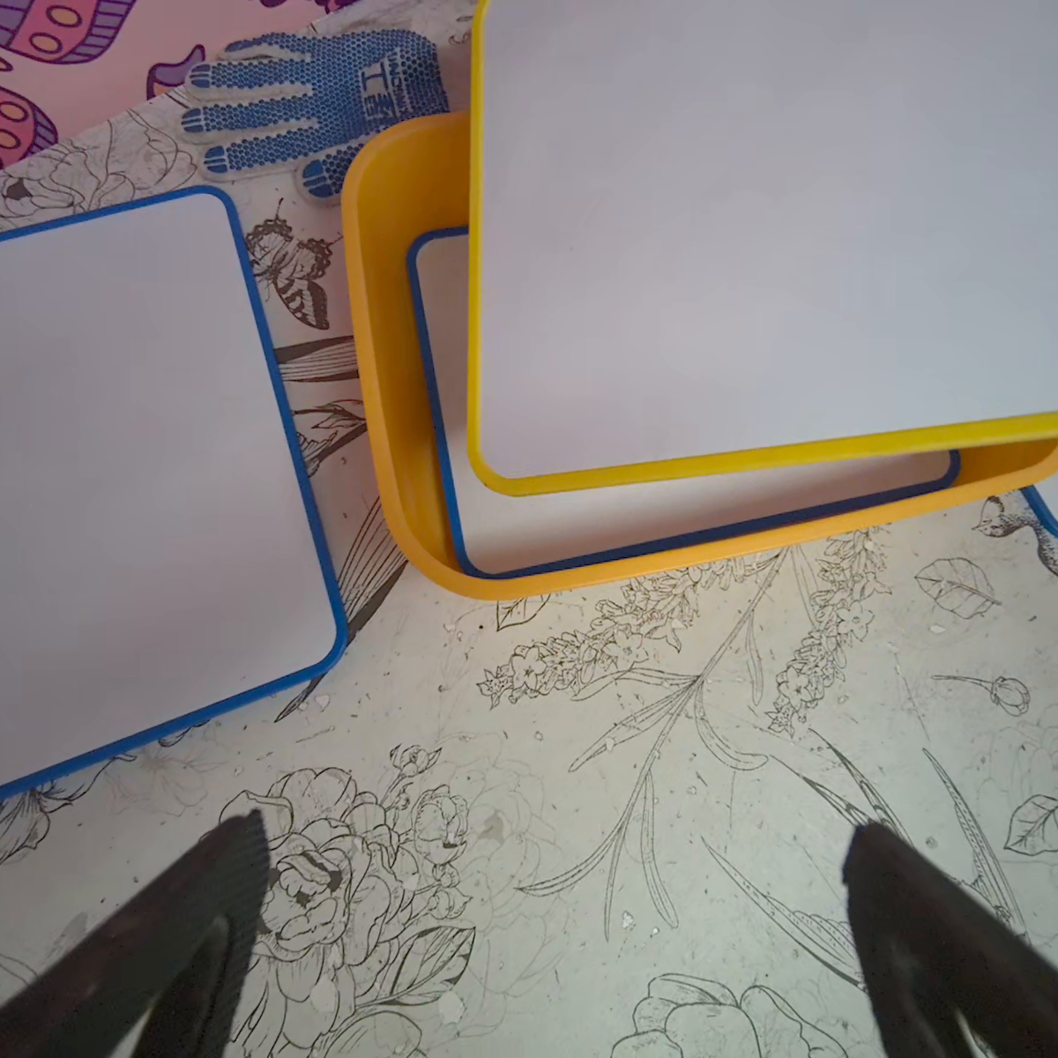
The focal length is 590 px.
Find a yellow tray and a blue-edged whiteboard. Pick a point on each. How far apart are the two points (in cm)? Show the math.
Yellow tray: at (406, 182), depth ≈ 33.2 cm
Blue-edged whiteboard: at (107, 592), depth ≈ 30.6 cm
Difference across the image ≈ 25.9 cm
Depth difference = 33.2 − 30.6 = 2.6 cm
Total distance = √(difference across the image² + depth difference²) = √(25.9² + 2.6²) = 26.0 cm
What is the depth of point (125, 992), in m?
0.066
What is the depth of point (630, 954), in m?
0.279
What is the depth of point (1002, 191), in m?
0.215
